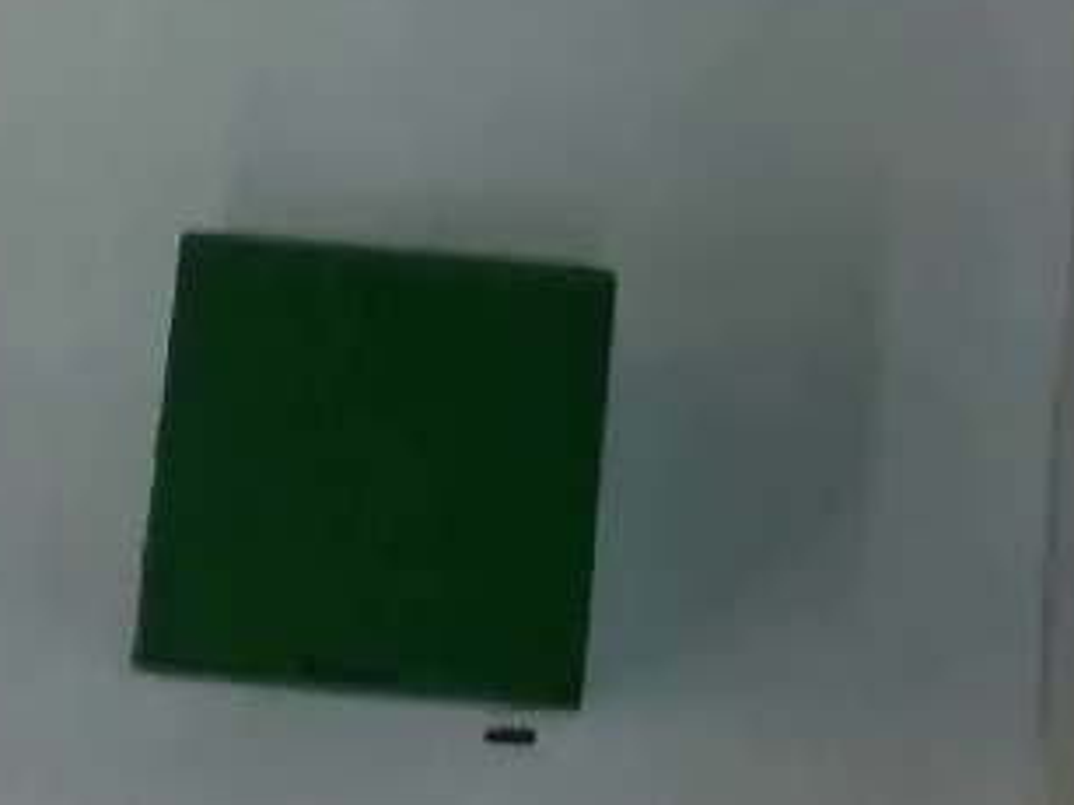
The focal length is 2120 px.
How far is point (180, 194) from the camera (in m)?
0.292
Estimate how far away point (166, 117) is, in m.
0.294
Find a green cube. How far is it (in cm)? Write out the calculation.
Position in the image: (379, 418)
Edge pixels: (160, 450), (595, 490)
Span in the image = sqrt((595 - 160)^2 + (490 - 450)^2) = 437 px
Physical span ≈ 4.8 cm
Distance from the camera = focal length * physical span / span in the image = 2120 * 4.8 / 437 = 23.3 cm
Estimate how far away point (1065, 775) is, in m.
0.272
